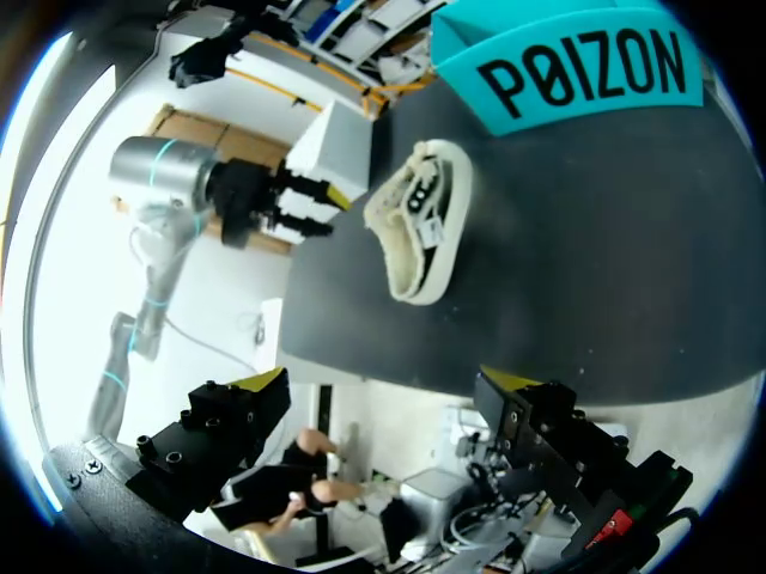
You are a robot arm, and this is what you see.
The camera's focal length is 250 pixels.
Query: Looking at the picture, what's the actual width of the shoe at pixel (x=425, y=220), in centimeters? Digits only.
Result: 14.3
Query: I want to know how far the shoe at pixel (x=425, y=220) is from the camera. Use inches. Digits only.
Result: 12.1
